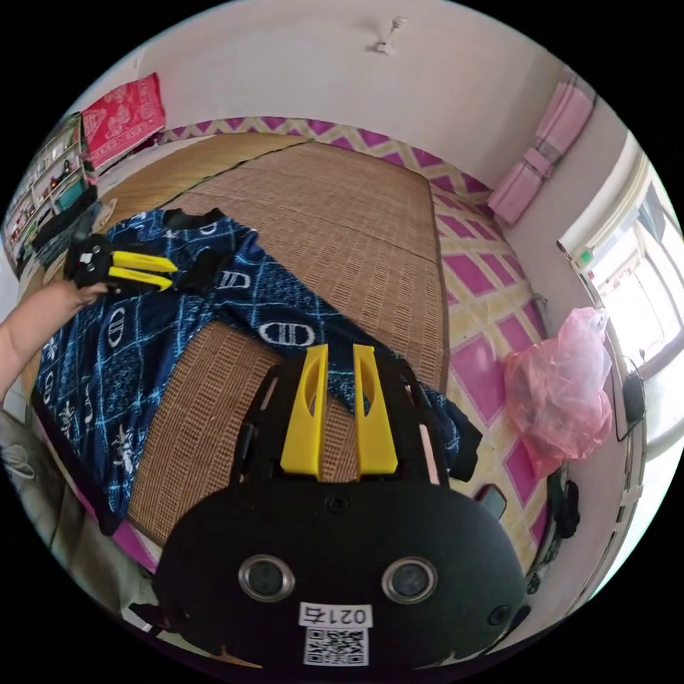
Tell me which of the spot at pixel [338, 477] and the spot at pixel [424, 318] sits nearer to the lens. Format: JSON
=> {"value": "spot at pixel [338, 477]"}
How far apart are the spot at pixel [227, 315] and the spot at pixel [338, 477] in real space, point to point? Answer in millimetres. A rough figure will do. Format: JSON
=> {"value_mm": 314}
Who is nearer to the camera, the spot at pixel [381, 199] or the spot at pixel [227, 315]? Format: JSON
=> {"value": "spot at pixel [227, 315]"}
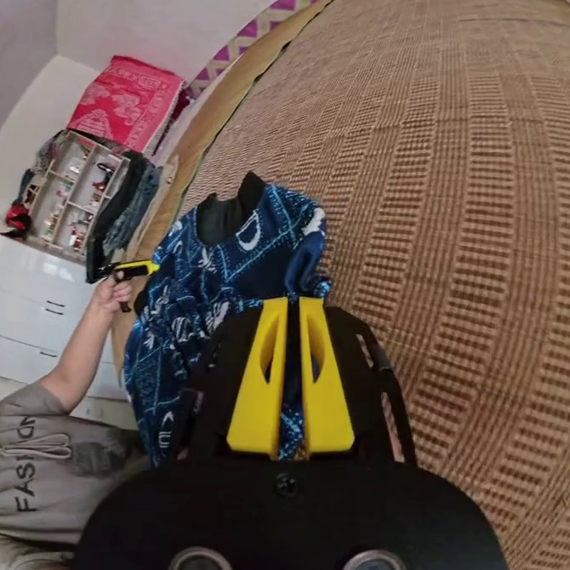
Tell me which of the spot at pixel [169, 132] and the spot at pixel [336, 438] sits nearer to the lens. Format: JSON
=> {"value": "spot at pixel [336, 438]"}
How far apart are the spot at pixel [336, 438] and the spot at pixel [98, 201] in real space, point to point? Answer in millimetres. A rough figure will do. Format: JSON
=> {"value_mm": 3190}
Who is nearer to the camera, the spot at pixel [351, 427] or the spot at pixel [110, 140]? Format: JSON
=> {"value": "spot at pixel [351, 427]"}
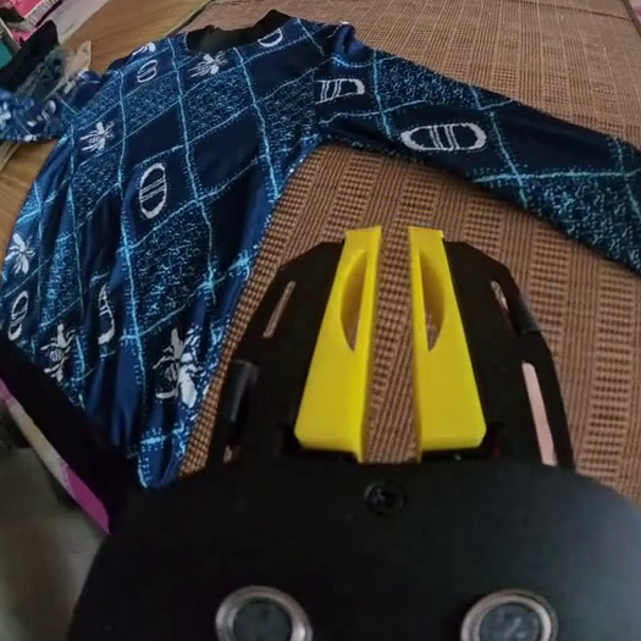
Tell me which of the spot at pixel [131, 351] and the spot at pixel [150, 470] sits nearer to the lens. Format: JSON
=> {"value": "spot at pixel [150, 470]"}
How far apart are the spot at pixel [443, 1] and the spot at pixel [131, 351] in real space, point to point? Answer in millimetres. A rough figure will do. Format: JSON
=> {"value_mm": 704}
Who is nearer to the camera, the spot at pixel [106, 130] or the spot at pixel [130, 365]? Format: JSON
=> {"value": "spot at pixel [130, 365]"}
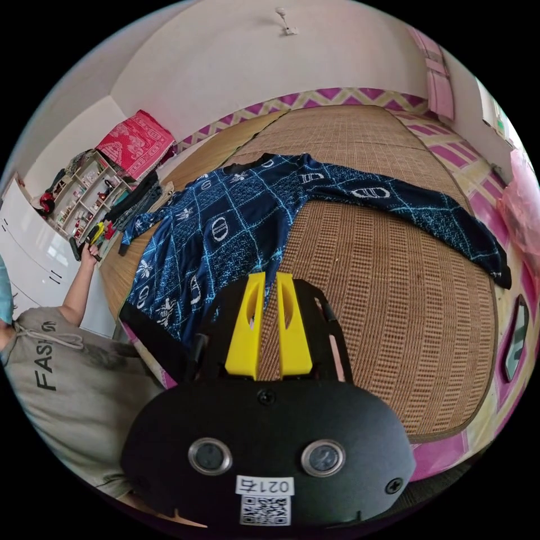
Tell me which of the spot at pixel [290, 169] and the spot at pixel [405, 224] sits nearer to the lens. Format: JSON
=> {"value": "spot at pixel [405, 224]"}
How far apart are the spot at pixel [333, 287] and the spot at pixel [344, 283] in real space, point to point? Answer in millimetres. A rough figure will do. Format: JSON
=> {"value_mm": 19}
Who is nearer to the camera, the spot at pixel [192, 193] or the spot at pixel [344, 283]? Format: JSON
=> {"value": "spot at pixel [344, 283]"}
